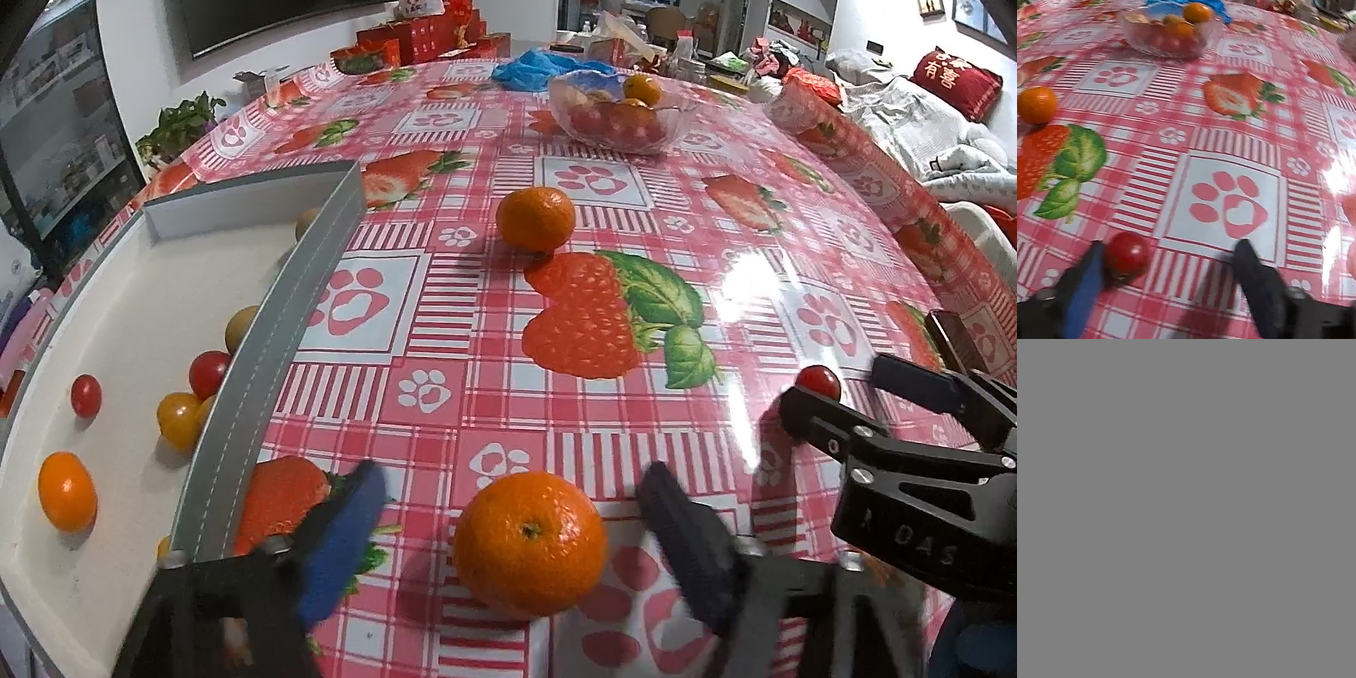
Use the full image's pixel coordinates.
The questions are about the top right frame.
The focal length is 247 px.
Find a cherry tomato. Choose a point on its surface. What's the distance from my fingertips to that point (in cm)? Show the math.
Where the fingertips would meet: at (1171, 251), depth ≈ 12.9 cm
Cherry tomato: at (1128, 254), depth ≈ 10.8 cm
Ahead = object depth - fingertip depth = 10.8 - 12.9 = -2.1 cm
Right of the fingertips ≈ -2.0 cm
Down from the fingertips ≈ -0.4 cm
Distance = √(ahead² + right² + down²) = √((-2.1)² + (-2.0)² + (-0.4)²) = 2.9 cm
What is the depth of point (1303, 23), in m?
0.43
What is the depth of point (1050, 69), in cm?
25.4
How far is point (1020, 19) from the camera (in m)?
0.40
